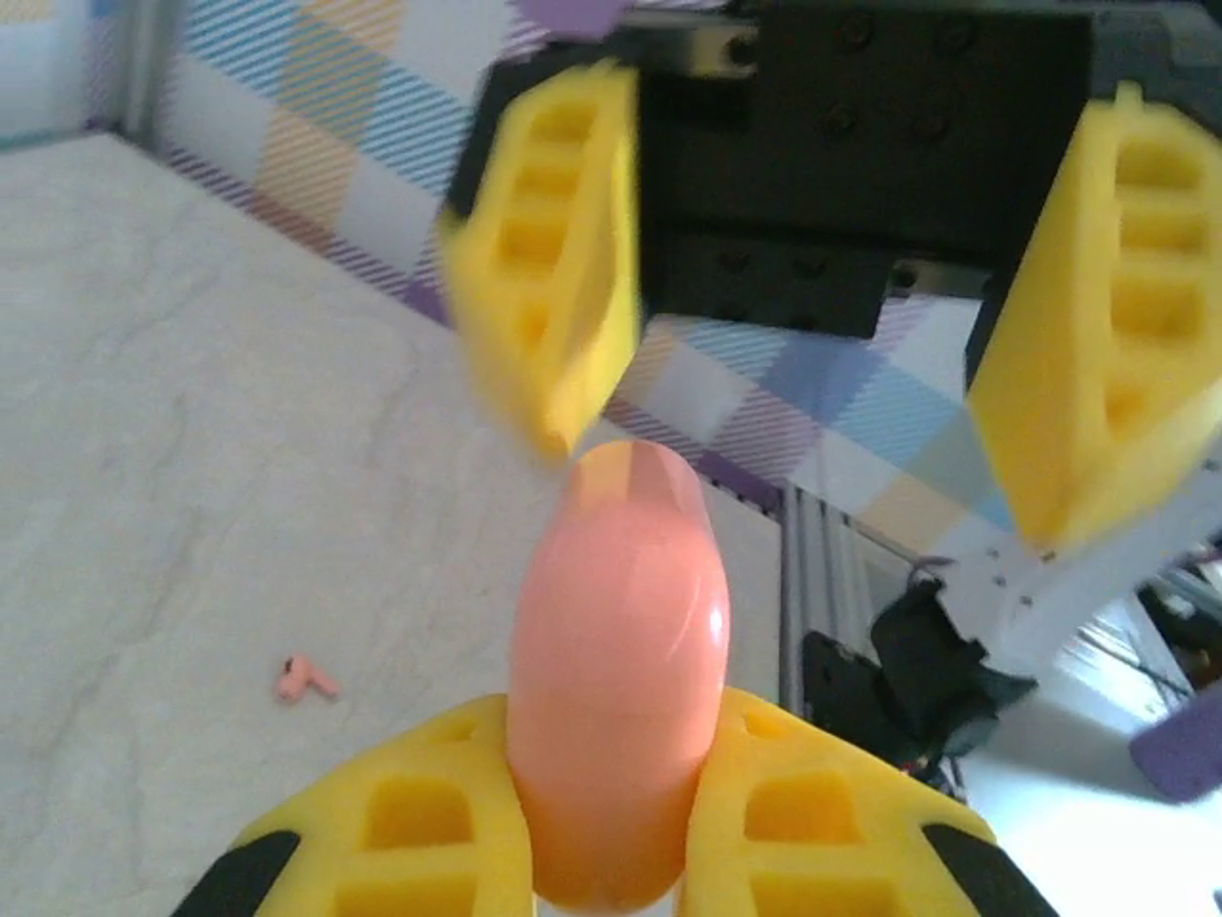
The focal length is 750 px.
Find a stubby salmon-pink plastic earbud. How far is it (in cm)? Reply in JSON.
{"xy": [302, 673], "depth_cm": 37.8}
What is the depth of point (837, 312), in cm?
16.6
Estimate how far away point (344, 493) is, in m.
0.49
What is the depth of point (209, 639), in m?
0.38
